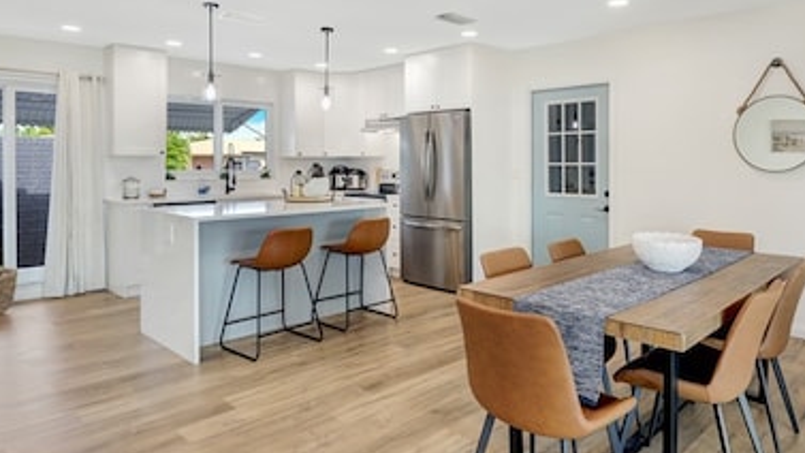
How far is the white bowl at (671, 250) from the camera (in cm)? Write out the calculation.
Endpoints: (632, 250), (703, 250)
Physical size: about 33.4 cm
Size in pixels = 703 - 632 = 71 px
Focal length: about 560 px
Distance from the camera = focal length * physical size / size in pixels = 560 * 33.4 / 71 = 263.4 cm
